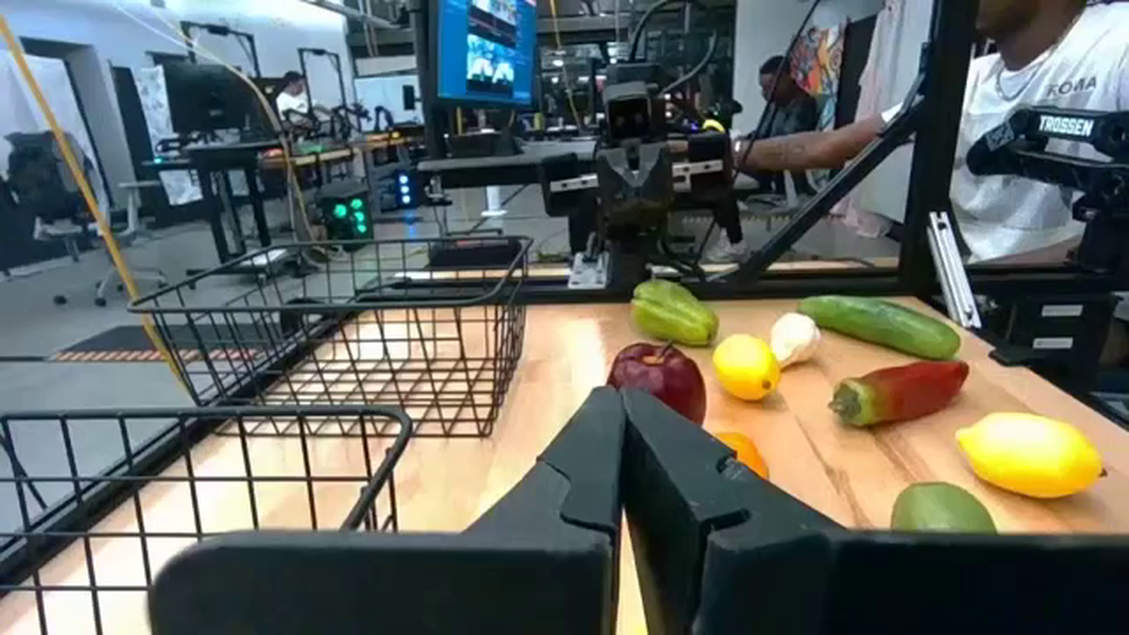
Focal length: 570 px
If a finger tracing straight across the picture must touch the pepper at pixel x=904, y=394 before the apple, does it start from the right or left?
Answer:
right
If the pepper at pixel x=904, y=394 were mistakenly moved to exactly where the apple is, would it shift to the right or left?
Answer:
left
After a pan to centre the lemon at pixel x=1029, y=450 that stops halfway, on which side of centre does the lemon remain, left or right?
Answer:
right
